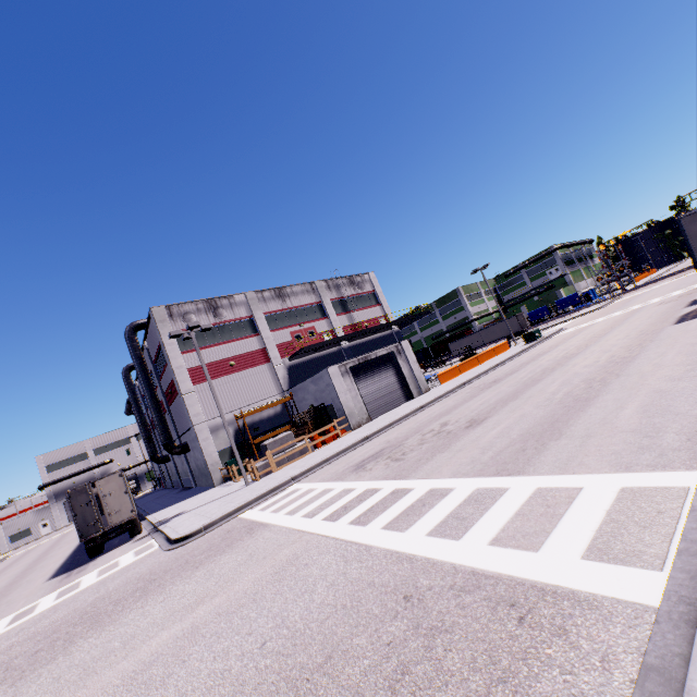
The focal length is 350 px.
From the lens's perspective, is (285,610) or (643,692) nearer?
(643,692)

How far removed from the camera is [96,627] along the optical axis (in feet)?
29.3

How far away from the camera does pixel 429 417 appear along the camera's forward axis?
18.9 meters

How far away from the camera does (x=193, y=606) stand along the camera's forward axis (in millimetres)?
7805

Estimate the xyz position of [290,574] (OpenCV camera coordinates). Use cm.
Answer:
(-123, 476, 734)

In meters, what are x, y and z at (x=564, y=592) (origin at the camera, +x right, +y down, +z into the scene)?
(2.47, 2.80, 3.98)

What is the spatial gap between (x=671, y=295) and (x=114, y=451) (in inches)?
3766

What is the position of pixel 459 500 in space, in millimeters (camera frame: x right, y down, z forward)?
(2368, 3254, 7465)

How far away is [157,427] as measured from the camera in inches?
1185

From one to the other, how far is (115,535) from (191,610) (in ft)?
56.7

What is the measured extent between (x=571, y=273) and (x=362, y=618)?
9252 centimetres

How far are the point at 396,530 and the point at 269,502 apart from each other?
9.14 m

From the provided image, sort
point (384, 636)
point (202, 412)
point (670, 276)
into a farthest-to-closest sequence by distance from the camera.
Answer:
point (670, 276) > point (202, 412) > point (384, 636)

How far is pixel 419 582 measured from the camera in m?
5.28

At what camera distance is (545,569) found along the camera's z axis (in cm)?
447

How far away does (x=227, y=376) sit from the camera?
2944 centimetres

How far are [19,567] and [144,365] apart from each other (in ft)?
67.7

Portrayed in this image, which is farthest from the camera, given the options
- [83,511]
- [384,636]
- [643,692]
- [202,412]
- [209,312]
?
[209,312]

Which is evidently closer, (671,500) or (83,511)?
(671,500)

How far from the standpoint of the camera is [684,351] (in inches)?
446

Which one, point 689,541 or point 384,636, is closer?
point 689,541

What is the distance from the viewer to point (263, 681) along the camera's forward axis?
4.60 meters

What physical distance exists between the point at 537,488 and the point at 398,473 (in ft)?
17.3
